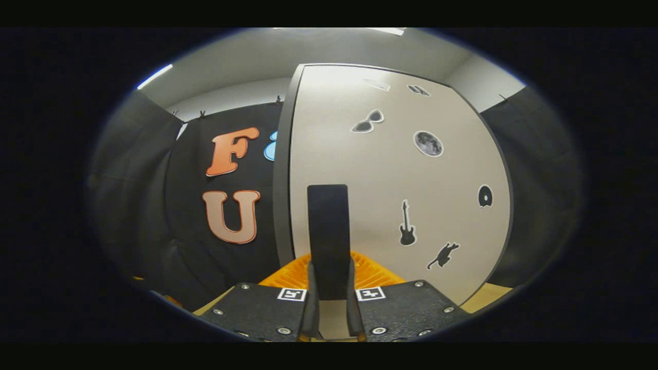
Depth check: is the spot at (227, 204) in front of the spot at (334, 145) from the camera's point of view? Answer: No
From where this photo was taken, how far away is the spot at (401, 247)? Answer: Depth: 15.5 cm.
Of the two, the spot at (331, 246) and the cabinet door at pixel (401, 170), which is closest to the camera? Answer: Looks like the spot at (331, 246).
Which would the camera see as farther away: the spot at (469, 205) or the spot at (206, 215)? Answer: I'd go with the spot at (206, 215).
